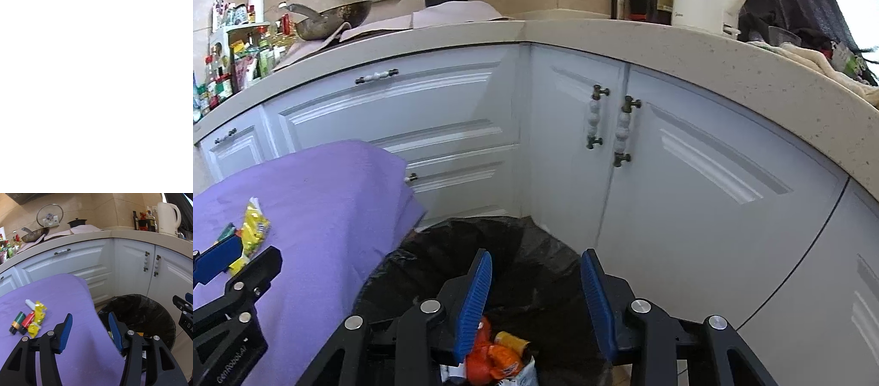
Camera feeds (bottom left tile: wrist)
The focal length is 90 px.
deeper of the white tube seen at (29, 303) and the yellow wrapper seen at (38, 316): The white tube.
depth to the bin seen at (155, 312): 28 centimetres.
viewer distance to the purple table seen at (59, 297): 25 centimetres.
camera-nearest of the spot at pixel (122, 301) and the spot at pixel (74, 240): The spot at pixel (122, 301).
distance the bin seen at (155, 312) to the white tube seen at (29, 303): 43 centimetres.
